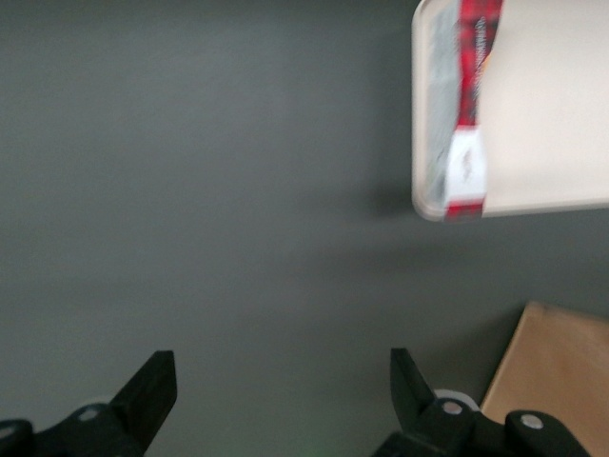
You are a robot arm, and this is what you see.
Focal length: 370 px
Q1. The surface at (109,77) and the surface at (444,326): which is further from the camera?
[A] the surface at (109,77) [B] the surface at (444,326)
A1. B

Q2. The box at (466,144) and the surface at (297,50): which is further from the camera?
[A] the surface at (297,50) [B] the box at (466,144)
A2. A

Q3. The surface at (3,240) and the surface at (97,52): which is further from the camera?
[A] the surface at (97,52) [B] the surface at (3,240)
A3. B

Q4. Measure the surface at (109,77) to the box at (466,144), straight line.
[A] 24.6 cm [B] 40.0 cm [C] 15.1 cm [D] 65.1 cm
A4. B

